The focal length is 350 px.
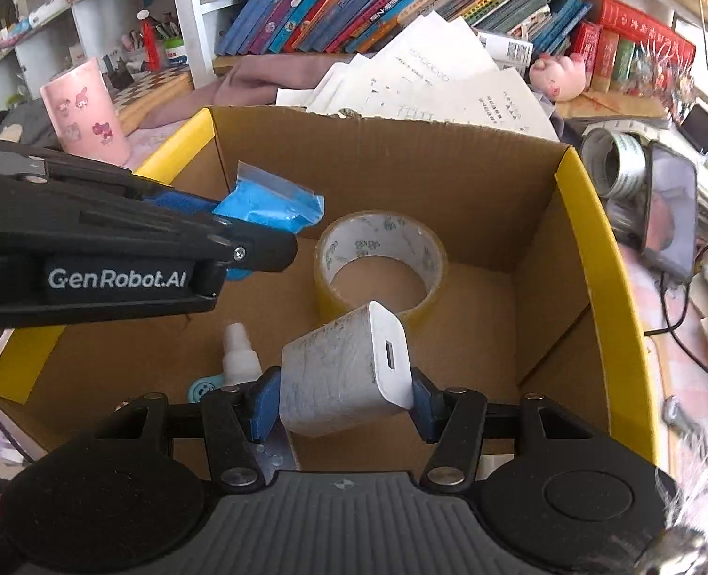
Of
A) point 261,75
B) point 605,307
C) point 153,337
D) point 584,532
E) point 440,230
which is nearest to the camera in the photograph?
point 584,532

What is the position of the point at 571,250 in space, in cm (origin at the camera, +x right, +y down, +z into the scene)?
(11.2, -1.9, 15.6)

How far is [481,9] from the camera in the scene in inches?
15.17

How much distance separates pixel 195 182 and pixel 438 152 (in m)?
0.156

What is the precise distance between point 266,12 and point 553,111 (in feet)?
1.662

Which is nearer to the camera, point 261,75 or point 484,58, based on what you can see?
point 484,58

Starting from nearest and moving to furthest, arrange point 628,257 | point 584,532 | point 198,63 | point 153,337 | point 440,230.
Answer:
point 584,532, point 153,337, point 440,230, point 628,257, point 198,63

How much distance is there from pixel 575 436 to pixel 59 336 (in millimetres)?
194

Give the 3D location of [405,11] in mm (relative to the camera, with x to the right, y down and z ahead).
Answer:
(87, -446, 435)

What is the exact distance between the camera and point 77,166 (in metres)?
0.102

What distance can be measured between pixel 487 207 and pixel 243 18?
0.601m

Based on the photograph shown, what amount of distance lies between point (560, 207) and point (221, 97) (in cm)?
47.3

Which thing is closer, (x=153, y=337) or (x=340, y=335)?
(x=340, y=335)

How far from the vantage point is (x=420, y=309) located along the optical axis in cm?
19.2

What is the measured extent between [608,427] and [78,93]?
1.772 feet

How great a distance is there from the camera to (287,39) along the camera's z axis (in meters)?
0.514

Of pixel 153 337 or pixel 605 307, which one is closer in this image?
pixel 605 307

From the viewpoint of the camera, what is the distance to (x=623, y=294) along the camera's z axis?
0.105 m

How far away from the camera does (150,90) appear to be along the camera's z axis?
1.514 feet

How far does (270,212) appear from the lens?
14.3 cm

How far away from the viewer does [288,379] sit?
0.409ft

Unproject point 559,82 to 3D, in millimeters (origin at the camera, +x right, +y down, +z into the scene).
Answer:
(296, -292, 377)

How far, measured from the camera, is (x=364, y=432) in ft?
0.623
